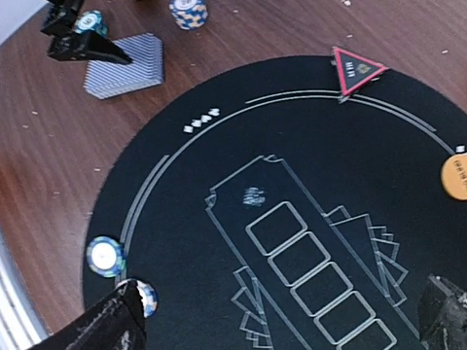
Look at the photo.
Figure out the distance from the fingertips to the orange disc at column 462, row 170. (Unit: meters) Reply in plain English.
Distance from the claw tips to the orange disc at column 462, row 170 is estimated at 0.284m.
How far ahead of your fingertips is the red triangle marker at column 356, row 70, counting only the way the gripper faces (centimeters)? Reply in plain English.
The remaining forward travel before the fingers are even with the red triangle marker at column 356, row 70 is 27.7cm.
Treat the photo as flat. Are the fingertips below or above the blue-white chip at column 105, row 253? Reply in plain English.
In the photo, the fingertips are below the blue-white chip at column 105, row 253.
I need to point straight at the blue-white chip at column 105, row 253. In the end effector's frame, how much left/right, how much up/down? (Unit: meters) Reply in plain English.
The in-plane displacement from the gripper axis to the blue-white chip at column 105, row 253 amounts to 0.176m left and 0.140m down.
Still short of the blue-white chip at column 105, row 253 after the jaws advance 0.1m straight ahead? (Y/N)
Y
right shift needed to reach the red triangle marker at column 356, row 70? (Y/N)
Y
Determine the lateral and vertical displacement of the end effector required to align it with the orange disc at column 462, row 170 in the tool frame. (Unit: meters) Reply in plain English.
The alignment correction needed for the orange disc at column 462, row 170 in the tool frame is 0.187m right and 0.075m down.
